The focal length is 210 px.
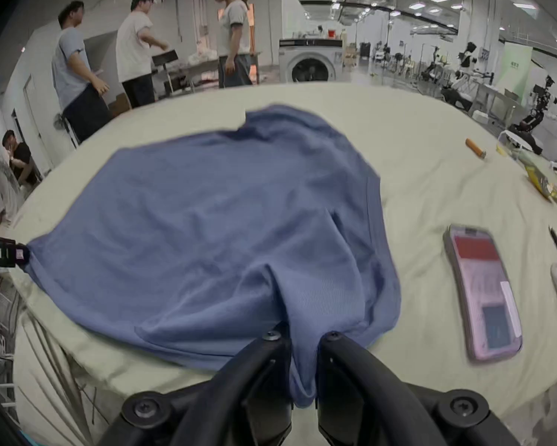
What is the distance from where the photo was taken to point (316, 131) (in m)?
0.385

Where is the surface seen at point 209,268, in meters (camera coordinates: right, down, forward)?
(-0.076, 0.048, 0.221)

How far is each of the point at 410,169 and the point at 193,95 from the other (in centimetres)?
108.3

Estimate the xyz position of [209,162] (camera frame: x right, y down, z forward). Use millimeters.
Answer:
(-132, -113, 378)

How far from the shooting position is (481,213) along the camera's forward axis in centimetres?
22.5

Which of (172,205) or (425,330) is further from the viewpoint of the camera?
(172,205)

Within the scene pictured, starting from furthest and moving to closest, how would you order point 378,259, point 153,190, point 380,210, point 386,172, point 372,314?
1. point 153,190
2. point 386,172
3. point 380,210
4. point 378,259
5. point 372,314

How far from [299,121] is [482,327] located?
446mm

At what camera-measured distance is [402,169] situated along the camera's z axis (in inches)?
12.16

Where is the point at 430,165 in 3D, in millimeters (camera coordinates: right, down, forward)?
(276, -112, 314)

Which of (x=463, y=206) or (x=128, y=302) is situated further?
(x=463, y=206)

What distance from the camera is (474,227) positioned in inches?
8.31

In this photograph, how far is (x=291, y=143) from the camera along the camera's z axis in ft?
1.199

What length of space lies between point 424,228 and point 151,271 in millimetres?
340

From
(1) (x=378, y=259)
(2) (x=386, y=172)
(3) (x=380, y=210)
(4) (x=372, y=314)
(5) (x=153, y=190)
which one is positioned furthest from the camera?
(5) (x=153, y=190)

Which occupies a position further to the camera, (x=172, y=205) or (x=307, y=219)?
(x=172, y=205)

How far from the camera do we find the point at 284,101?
608 millimetres

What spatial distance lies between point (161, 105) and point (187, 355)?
1192mm

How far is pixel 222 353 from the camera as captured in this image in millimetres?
130

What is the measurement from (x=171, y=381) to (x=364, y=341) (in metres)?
0.178

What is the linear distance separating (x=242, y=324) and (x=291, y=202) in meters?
0.166

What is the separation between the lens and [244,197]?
0.975 ft

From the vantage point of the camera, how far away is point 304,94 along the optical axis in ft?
2.167
